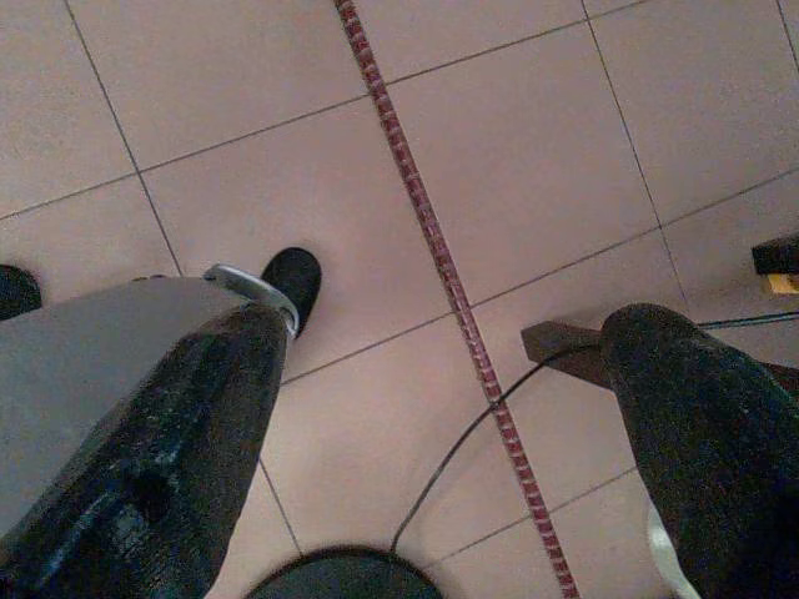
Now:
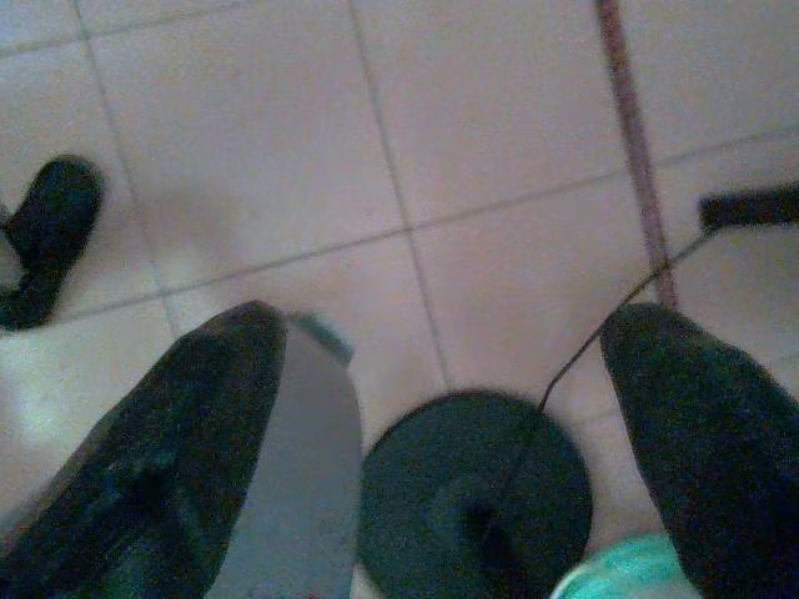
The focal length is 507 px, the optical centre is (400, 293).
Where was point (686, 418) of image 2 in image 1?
on the gripper
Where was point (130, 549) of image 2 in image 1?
on the gripper
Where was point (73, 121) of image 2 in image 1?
out of view
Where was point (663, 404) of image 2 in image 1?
on the gripper
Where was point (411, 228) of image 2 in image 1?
hidden
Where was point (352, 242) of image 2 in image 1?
hidden
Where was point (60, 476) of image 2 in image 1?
on the gripper
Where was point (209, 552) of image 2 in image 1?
on the gripper
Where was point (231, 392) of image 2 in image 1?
on the gripper
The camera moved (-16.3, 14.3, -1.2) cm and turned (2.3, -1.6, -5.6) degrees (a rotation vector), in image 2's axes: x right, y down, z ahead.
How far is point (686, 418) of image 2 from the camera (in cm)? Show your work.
Same point in image 1: it moves with the camera, so can't triangulate
Depth by eye: about 7.3 cm
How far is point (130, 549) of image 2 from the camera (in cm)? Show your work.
Same point in image 1: it moves with the camera, so can't triangulate
Depth by eye: about 5.5 cm
